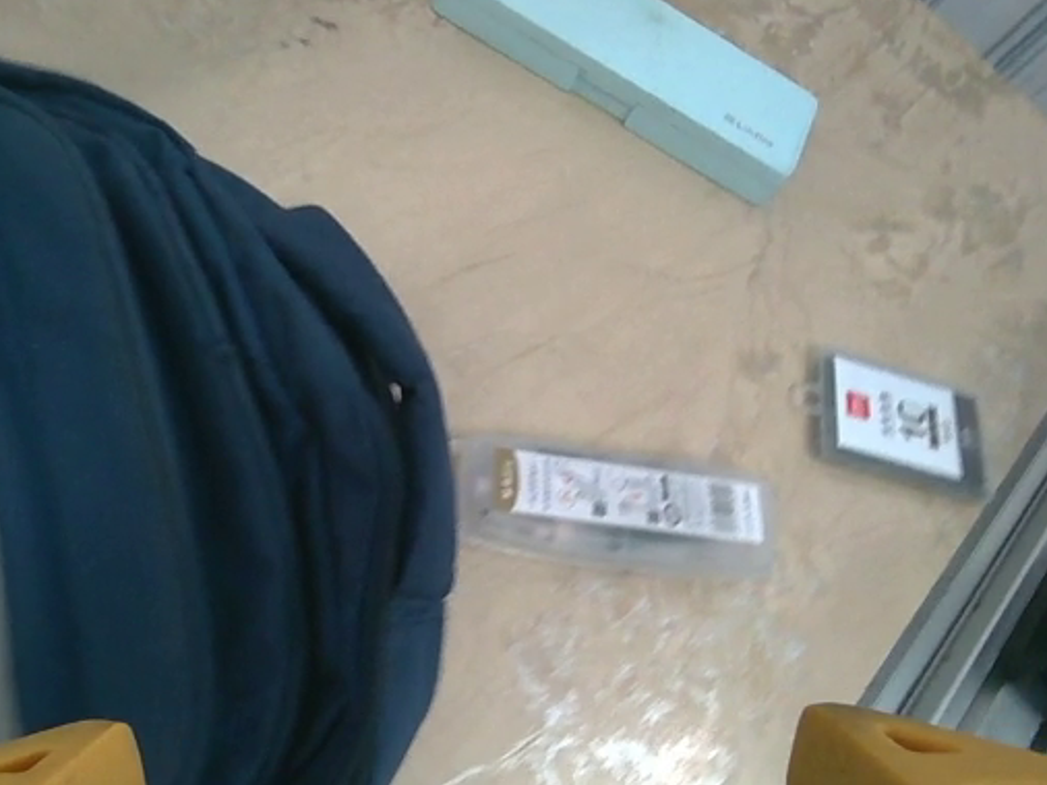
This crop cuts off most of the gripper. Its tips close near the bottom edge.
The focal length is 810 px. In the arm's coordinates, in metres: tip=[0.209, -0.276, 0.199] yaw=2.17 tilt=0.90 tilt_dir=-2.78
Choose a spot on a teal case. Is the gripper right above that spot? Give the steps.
Teal case: pixel (625, 75)
Going straight down, the gripper lands at: (316, 776)
Gap right in the image ≈ 0.126 m
Gap up in the image ≈ 0.309 m
Image right, in the arm's axes = (cos(yaw), sin(yaw)) = (cos(2.17), sin(2.17)) = (-0.564, 0.826)
Image up, in the arm's axes = (-sin(yaw), cos(yaw)) = (-0.826, -0.564)
Move = gap right × image right + gap up × image up = 0.126 × (-0.564, 0.826) + 0.309 × (-0.826, -0.564) = (-0.326, -0.070) m
Goal = tip + move = (0.209, -0.276) + (-0.326, -0.070) = (-0.117, -0.346) m
Length of the move = √((-0.326)² + (-0.070)²) = 0.333 m
Lined up (within 0.02 m)? 0.333 ≥ 0.02, so no
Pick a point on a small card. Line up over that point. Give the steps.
Small card: pixel (894, 421)
Going straight down, the gripper lands at: (316, 776)
Gap right in the image ≈ 0.255 m
Gap up in the image ≈ 0.153 m
Image right, in the arm's axes = (cos(yaw), sin(yaw)) = (cos(2.17), sin(2.17)) = (-0.564, 0.826)
Image up, in the arm's axes = (-sin(yaw), cos(yaw)) = (-0.826, -0.564)
Move = gap right × image right + gap up × image up = 0.255 × (-0.564, 0.826) + 0.153 × (-0.826, -0.564) = (-0.270, 0.124) m
Goal = tip + move = (0.209, -0.276) + (-0.270, 0.124) = (-0.061, -0.152) m
Length of the move = √((-0.270)² + 0.124²) = 0.297 m
Already lined up (within 0.02 m)? 0.297 ≥ 0.02, so no
